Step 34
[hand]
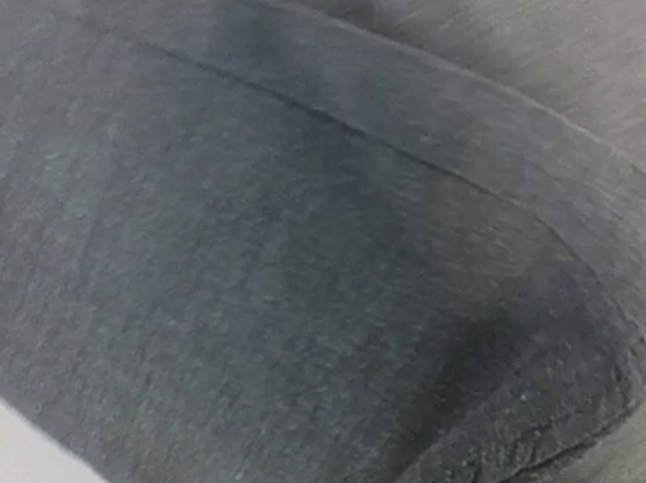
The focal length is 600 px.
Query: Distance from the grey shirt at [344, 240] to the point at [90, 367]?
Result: 5.9 cm
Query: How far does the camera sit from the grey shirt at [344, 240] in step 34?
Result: 10.0 cm
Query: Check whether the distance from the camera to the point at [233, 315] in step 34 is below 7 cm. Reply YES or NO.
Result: NO
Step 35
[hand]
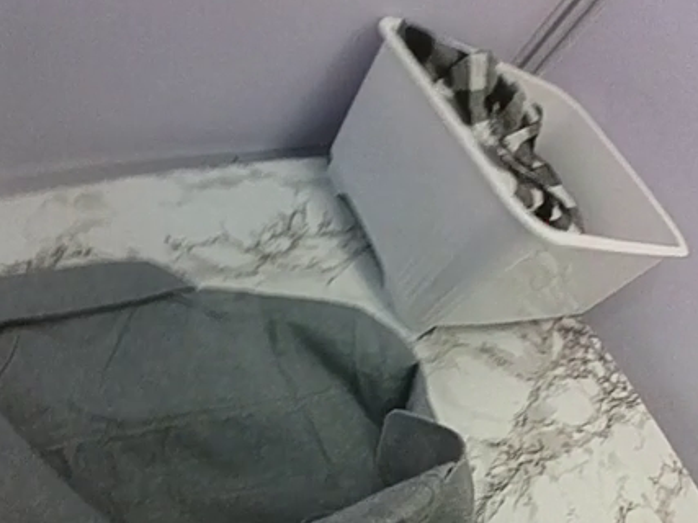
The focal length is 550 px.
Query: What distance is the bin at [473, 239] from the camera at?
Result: 40.1 cm
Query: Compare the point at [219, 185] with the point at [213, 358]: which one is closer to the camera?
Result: The point at [213, 358]
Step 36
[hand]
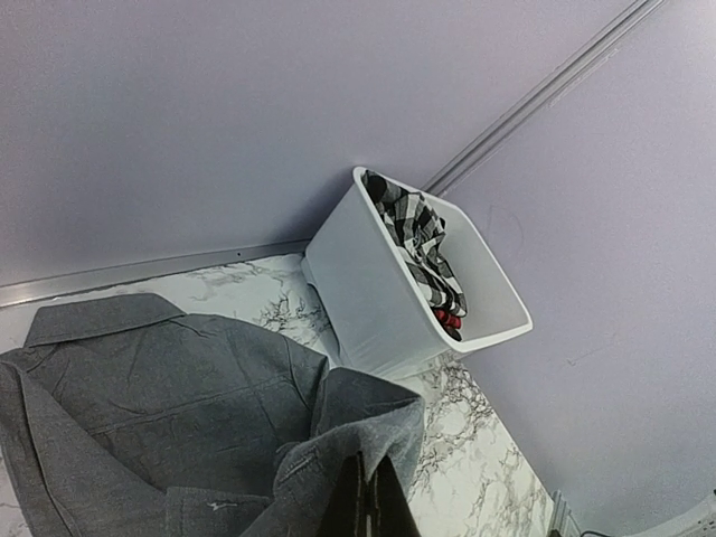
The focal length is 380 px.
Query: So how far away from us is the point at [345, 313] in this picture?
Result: 49.2 cm
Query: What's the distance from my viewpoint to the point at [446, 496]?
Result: 47.5 cm
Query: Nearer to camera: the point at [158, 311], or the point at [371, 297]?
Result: The point at [158, 311]
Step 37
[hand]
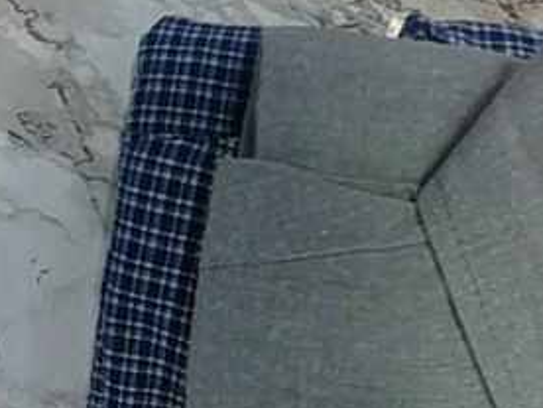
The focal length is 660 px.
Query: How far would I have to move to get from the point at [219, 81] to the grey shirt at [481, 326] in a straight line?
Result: 9.3 cm
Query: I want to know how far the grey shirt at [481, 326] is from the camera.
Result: 14.7 cm
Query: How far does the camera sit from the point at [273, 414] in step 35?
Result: 36.4 cm
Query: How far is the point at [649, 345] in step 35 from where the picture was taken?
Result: 65.3 cm
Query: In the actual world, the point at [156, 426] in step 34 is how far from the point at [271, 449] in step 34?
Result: 2.4 cm
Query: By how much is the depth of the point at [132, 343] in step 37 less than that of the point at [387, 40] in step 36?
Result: 14.3 cm
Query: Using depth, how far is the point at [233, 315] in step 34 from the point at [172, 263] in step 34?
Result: 1.4 cm
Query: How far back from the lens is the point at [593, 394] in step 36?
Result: 63.0 cm
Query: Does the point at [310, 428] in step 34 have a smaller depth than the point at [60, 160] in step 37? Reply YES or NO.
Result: YES
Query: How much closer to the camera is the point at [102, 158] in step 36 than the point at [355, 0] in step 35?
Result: 22.3 cm
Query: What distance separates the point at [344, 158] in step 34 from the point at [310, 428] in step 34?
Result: 4.9 cm
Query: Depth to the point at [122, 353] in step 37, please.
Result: 17.1 cm
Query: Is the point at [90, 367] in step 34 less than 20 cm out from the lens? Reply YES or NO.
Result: YES
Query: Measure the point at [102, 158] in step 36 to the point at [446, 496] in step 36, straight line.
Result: 57.4 cm
